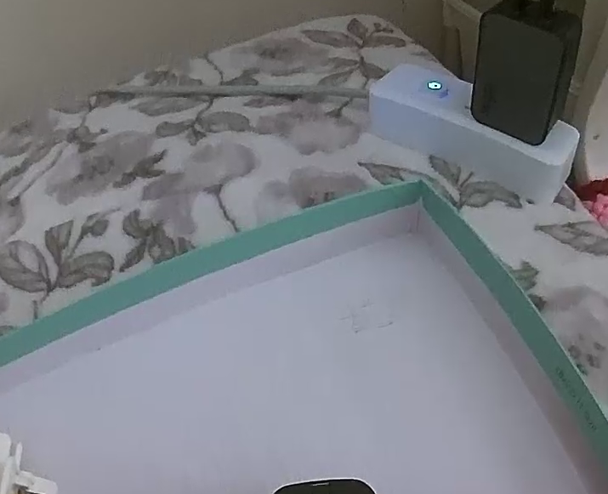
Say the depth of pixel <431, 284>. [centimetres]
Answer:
Pixel <431, 284> is at a depth of 22.0 cm.
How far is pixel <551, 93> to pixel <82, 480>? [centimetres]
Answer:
From pixel <551, 93> to pixel <82, 480> it is 26.1 cm.
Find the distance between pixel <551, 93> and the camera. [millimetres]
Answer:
Pixel <551, 93> sits 219 mm from the camera.
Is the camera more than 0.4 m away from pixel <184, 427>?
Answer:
No.
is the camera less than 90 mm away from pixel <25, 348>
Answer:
No.
